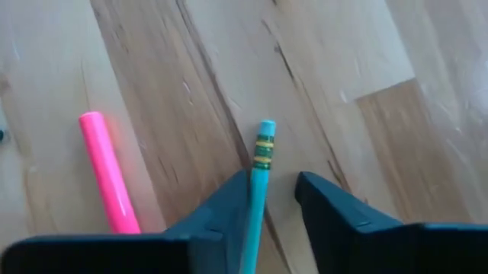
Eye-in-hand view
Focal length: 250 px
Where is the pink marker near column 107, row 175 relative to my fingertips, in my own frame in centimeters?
6.2 centimeters to the left, 1.1 centimeters up and 1.6 centimeters back to reach the pink marker near column 107, row 175.
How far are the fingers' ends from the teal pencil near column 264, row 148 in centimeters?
About 2.1 centimeters from the teal pencil near column 264, row 148.
